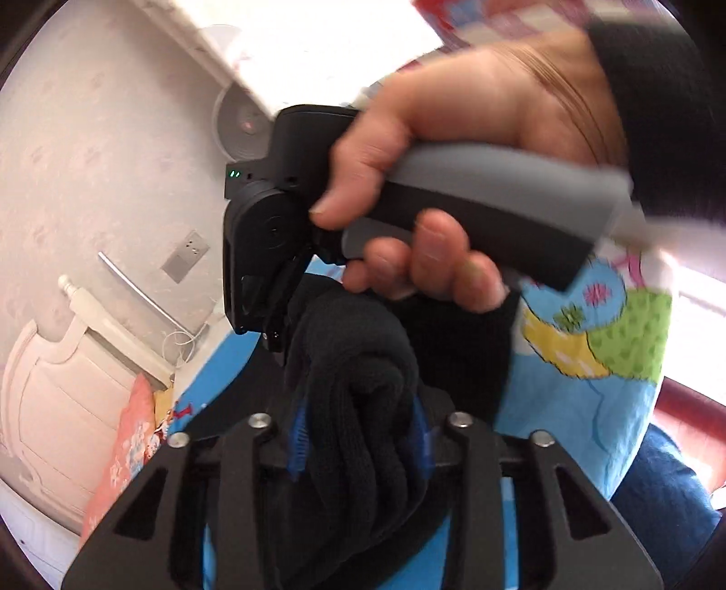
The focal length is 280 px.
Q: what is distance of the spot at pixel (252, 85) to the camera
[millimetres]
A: about 401 millimetres
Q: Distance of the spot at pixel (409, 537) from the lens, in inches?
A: about 4.4 inches
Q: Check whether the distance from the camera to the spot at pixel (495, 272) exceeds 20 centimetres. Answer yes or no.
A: no
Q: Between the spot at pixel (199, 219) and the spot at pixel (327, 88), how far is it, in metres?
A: about 0.676 metres
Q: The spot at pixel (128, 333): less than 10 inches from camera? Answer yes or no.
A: no
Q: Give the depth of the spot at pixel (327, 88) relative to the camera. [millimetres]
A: about 386 millimetres
